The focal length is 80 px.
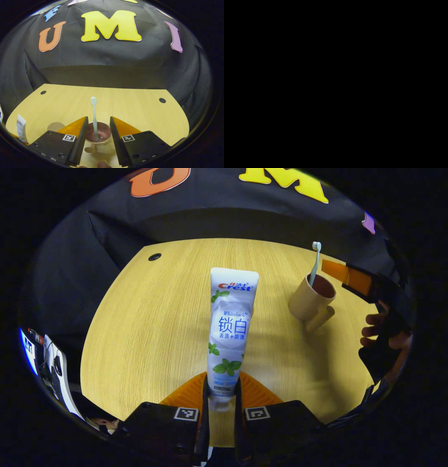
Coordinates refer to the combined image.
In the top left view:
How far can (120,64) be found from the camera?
0.435 m

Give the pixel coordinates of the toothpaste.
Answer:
[21,128]

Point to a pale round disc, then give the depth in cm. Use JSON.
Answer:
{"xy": [56, 126], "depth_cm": 20.2}

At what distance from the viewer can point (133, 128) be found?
9.4 centimetres

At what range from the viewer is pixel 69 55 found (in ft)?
1.345

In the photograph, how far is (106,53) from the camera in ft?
1.330

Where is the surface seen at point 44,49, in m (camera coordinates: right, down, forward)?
(-0.539, -0.343, 0.361)

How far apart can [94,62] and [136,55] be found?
257 millimetres

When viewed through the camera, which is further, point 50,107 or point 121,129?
point 50,107

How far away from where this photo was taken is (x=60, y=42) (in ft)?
1.178

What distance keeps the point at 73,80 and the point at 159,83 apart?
65.7 centimetres

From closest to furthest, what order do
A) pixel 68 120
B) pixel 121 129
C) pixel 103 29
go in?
pixel 121 129
pixel 68 120
pixel 103 29

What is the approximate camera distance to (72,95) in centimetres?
42.7

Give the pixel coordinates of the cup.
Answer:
[100,135]

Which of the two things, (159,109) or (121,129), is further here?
(159,109)

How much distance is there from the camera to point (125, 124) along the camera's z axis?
4.32 inches

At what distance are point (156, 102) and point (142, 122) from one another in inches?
8.05

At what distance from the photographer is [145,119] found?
29.1 cm

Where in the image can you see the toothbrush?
(94, 116)

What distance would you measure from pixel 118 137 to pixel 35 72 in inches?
35.12

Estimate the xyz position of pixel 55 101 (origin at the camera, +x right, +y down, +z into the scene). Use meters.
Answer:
(-0.340, 0.120, 0.353)
